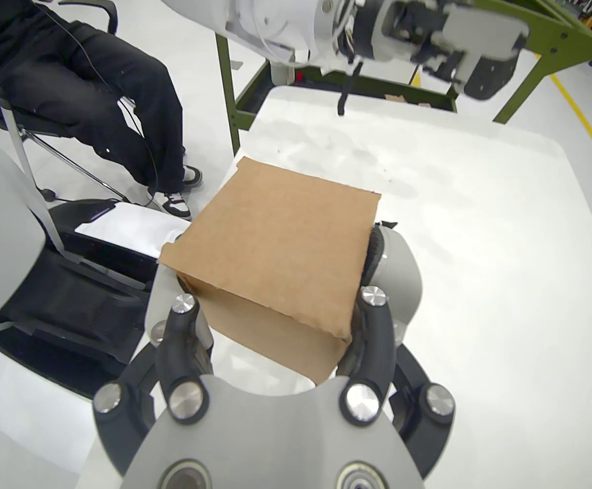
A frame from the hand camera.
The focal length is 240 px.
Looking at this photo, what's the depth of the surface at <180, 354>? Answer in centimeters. I'd say 6.7 cm.
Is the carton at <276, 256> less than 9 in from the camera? yes
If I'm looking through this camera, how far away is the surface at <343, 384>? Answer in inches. It's about 2.5 in away.
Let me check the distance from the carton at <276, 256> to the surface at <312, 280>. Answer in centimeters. ~1.8 cm
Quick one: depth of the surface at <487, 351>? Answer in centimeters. Looks like 25.9 cm.
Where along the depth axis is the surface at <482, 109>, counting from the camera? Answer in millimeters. Looks like 1584 mm.
